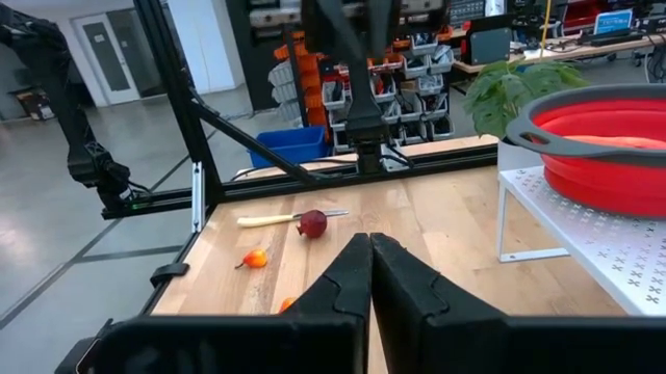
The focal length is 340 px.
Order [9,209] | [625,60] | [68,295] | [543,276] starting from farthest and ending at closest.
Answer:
[625,60], [9,209], [68,295], [543,276]

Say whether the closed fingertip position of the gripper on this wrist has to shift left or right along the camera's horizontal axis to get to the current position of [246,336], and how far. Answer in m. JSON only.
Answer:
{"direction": "left", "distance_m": 0.020}

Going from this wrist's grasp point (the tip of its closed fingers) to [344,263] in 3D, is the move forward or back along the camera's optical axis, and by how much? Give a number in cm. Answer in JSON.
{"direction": "back", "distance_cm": 2.8}

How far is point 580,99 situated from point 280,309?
1.468ft

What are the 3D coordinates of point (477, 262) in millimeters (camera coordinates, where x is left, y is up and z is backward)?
(-204, -105, -475)

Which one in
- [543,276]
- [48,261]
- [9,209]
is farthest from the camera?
[9,209]

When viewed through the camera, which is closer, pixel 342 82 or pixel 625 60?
pixel 342 82

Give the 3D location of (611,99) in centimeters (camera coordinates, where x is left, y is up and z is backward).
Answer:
(-32.3, 10.4, -38.6)

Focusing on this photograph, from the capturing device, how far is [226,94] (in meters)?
5.238

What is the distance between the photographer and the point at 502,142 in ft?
2.041

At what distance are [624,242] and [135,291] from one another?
2045mm

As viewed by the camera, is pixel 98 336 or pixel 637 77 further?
pixel 637 77

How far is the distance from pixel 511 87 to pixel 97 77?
20.342 ft

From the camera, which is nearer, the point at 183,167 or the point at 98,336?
the point at 98,336

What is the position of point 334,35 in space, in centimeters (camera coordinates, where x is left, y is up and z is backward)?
(-0.1, 12.2, -26.7)

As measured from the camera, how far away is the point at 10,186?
11.958ft

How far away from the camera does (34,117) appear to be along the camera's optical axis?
4.934 m

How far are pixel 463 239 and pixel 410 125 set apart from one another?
1.962m

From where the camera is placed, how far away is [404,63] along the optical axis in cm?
216.5

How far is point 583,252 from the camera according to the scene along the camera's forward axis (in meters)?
0.275

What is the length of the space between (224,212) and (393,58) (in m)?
1.846

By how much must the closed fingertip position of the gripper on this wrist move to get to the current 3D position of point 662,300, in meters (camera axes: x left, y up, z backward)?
(-0.212, -0.058, -0.116)

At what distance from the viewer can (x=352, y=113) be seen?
2.234 ft

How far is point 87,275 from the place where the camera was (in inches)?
77.53

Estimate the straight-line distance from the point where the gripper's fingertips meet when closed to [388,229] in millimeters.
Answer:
481

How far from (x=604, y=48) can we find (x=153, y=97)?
5.809 metres

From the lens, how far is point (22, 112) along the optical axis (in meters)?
4.844
